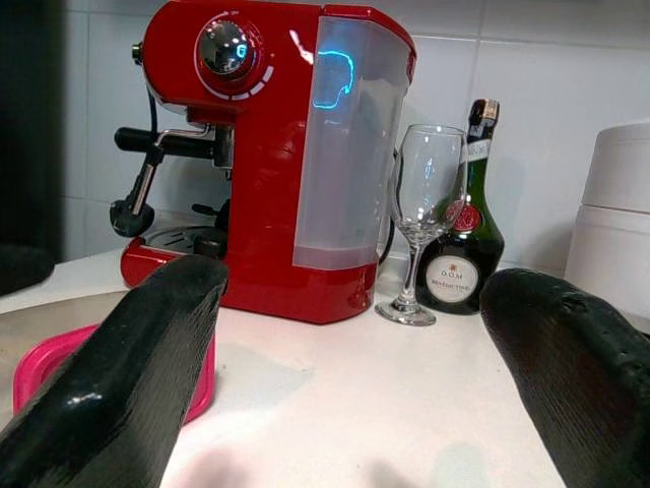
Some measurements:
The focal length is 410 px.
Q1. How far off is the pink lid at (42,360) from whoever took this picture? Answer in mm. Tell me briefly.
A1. Seen from the camera, the pink lid at (42,360) lies at a depth of 150 millimetres.

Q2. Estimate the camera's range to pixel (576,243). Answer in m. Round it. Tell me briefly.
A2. Pixel (576,243) has a depth from the camera of 0.40 metres.

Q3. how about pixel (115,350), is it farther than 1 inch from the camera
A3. yep

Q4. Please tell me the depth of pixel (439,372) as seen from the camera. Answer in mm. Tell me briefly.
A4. From the lens, pixel (439,372) is about 321 millimetres away.

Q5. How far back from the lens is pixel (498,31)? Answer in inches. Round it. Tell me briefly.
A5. In this image, the depth of pixel (498,31) is roughly 20 inches.

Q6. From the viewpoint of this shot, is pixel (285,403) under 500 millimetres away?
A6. yep

